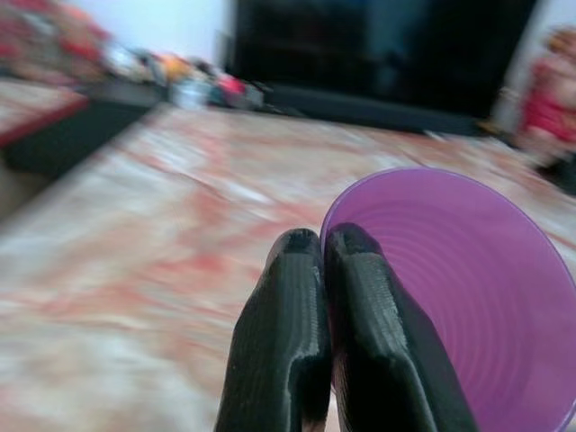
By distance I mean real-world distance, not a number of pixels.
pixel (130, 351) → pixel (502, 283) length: 237 mm
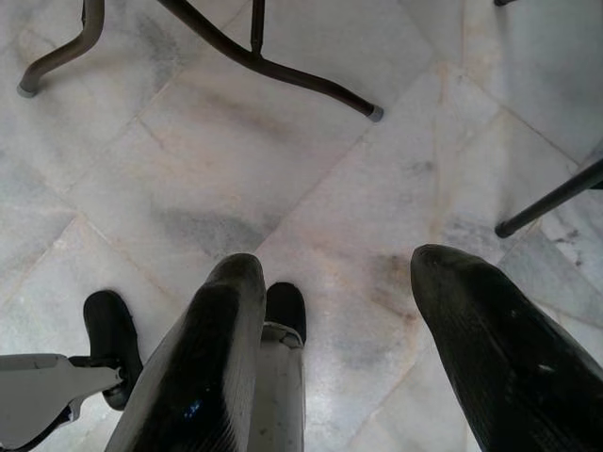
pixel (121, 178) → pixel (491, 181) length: 640 mm
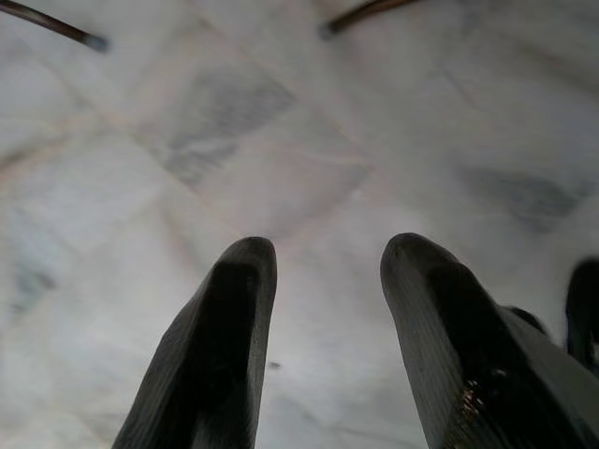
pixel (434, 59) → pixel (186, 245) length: 599 mm
